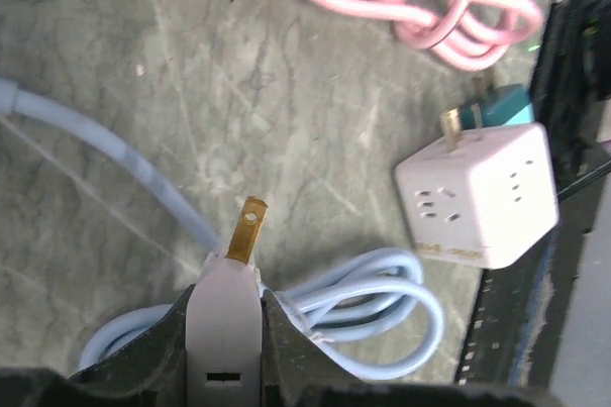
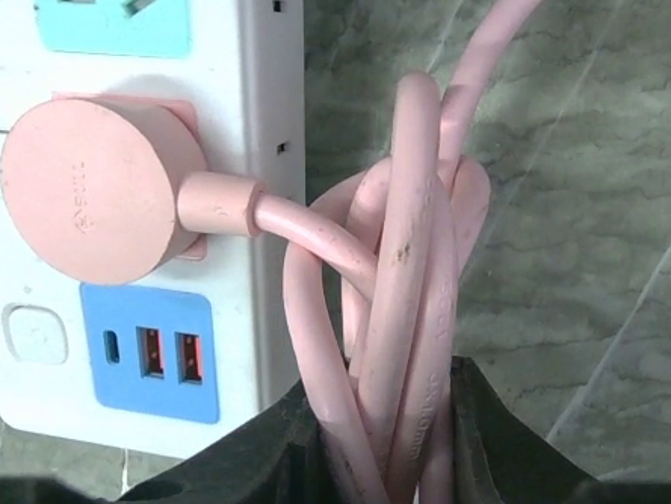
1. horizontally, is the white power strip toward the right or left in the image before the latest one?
right
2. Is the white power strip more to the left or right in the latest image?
left
